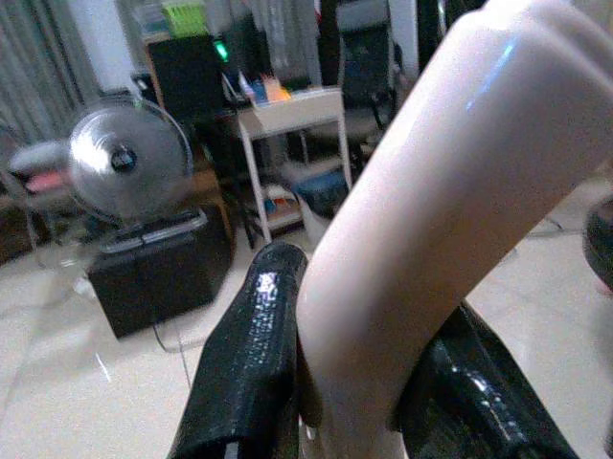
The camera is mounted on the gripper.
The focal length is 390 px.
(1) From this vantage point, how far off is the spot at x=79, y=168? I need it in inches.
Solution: 47.0
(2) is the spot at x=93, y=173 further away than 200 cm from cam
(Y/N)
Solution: N.
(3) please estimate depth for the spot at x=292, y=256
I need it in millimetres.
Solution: 79
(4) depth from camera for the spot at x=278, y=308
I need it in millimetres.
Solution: 62
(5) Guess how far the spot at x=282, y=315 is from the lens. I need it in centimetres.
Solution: 6.2
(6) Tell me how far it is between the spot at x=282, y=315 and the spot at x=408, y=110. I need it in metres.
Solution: 0.039
